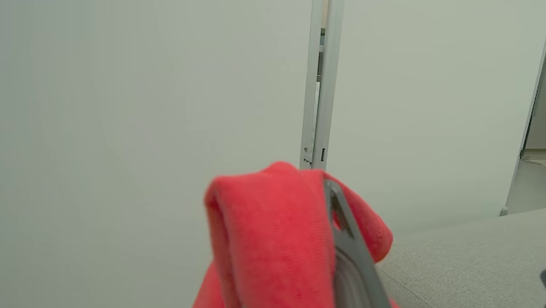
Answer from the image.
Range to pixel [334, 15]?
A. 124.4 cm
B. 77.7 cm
B
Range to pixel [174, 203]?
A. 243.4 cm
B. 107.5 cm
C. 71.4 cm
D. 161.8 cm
C
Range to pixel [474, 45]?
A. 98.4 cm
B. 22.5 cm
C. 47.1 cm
A
